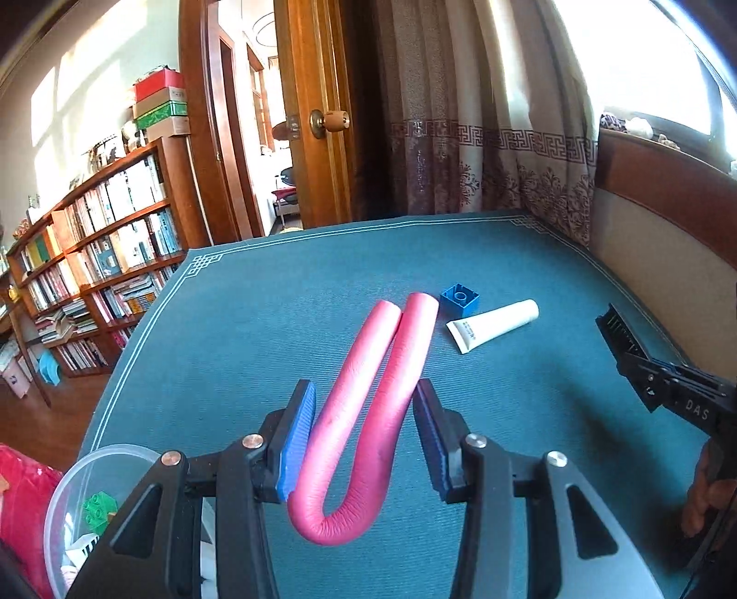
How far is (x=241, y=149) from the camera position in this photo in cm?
173.4

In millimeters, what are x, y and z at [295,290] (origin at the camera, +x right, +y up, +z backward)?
(-89, 32, -362)

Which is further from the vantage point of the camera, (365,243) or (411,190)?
(411,190)

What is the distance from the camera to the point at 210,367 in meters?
0.264

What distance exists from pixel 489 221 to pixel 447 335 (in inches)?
13.80

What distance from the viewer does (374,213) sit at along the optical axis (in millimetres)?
953

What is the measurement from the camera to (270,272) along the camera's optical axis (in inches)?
16.15

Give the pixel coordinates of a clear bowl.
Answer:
[78, 484]

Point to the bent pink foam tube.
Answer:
[369, 415]

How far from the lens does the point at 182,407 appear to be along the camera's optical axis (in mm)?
224

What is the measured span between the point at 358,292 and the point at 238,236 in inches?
44.38

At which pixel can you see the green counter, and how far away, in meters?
(258, 332), 0.303 meters

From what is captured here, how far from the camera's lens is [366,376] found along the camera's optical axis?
0.113 m

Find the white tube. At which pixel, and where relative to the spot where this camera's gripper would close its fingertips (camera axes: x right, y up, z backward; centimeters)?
[495,325], offset (13.0, 2.5, -12.5)

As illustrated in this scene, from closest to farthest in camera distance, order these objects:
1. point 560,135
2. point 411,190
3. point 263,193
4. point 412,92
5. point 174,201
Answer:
1. point 560,135
2. point 412,92
3. point 411,190
4. point 174,201
5. point 263,193

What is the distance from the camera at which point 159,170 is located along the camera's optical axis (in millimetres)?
821

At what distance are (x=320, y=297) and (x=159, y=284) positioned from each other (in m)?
1.200

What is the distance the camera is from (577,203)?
0.379 metres

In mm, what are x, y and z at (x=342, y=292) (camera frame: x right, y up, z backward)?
(-26, 28, -348)

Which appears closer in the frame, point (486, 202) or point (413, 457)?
point (413, 457)

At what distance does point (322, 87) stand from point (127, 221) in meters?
1.017
